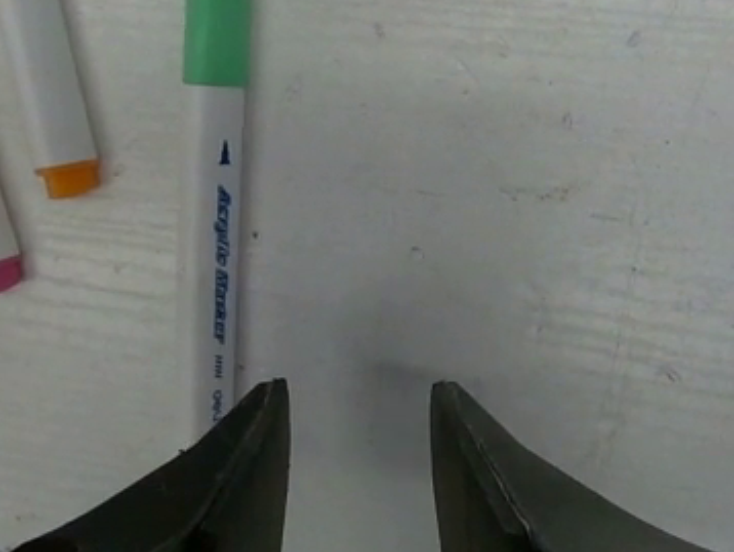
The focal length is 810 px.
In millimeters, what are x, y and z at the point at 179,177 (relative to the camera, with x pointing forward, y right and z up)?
(171, -40, 21)

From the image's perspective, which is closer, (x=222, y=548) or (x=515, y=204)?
(x=222, y=548)

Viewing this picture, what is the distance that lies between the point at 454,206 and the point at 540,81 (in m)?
0.030

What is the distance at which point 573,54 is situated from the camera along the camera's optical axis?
158 millimetres

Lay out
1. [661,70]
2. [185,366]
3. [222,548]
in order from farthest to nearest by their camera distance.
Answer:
[185,366] → [661,70] → [222,548]

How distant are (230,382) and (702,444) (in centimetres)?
10.4

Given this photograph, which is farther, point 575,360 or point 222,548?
point 575,360

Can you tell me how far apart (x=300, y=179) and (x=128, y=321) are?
50 millimetres

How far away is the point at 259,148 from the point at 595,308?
7.8 cm

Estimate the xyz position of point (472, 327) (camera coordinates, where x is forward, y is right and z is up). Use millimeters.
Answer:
(172, 22, -11)

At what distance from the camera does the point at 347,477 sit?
18.3cm

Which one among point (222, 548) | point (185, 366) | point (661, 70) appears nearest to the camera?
point (222, 548)

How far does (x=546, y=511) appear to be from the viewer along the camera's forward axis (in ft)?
0.280

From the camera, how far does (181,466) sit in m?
0.099

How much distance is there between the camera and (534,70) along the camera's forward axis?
16.0 centimetres

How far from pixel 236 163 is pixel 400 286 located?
0.141 feet

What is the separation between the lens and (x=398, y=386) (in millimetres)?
177

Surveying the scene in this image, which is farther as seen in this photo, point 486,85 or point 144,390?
point 144,390

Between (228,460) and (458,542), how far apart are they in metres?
0.034

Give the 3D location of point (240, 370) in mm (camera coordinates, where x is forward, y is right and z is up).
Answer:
(179, -28, -21)

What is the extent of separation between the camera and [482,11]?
0.158 metres

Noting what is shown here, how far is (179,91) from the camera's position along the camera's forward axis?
16.6 centimetres

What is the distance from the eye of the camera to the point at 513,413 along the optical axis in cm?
17.6
